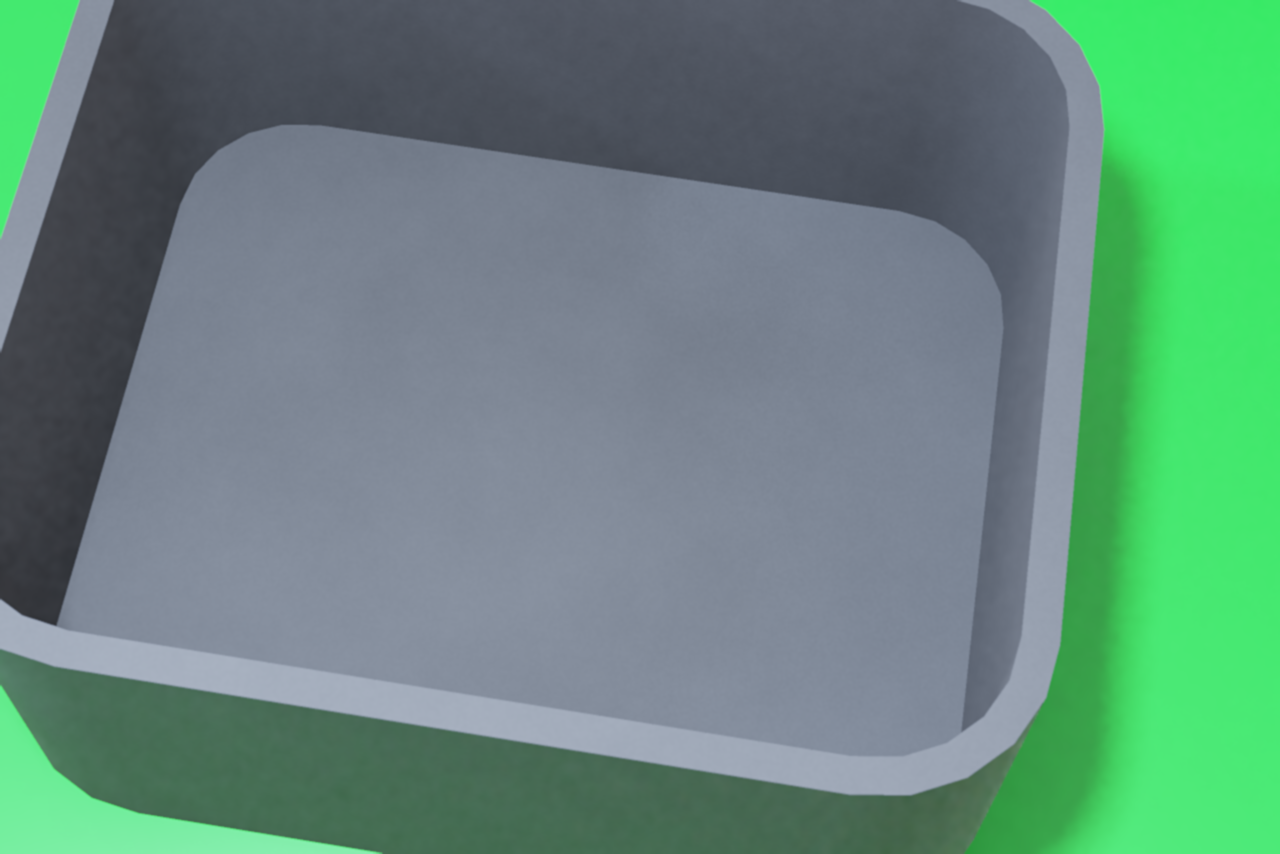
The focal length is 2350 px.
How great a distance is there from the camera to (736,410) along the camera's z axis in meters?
0.463

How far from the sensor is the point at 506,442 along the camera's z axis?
18.06 inches

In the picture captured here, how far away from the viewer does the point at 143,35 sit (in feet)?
1.428

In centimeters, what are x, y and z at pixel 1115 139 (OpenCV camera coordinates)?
(10.1, -6.1, 49.7)

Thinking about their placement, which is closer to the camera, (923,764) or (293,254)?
(923,764)

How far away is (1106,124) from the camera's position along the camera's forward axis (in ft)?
1.637

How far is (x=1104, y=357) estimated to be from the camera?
474 mm

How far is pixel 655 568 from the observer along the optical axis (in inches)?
17.62

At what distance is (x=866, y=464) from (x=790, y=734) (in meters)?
0.058

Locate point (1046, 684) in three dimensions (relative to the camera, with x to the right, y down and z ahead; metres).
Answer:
(0.063, 0.040, 0.362)

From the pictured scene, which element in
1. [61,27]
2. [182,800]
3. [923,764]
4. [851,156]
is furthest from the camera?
[61,27]

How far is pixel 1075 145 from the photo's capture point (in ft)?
1.334

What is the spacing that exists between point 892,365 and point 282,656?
13.3 cm

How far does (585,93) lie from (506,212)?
0.033 m

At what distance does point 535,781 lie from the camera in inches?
14.66

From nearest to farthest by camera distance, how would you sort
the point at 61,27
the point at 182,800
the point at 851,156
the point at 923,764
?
the point at 923,764
the point at 182,800
the point at 851,156
the point at 61,27

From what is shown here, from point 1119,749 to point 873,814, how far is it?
91 millimetres

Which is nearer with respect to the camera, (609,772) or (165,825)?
(609,772)

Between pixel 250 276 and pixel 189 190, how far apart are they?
0.025 meters

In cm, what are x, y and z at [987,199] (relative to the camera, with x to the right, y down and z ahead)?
(6.9, -4.5, 46.4)

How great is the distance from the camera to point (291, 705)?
0.358 meters

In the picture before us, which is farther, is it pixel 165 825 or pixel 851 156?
pixel 851 156

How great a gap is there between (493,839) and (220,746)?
5.2cm
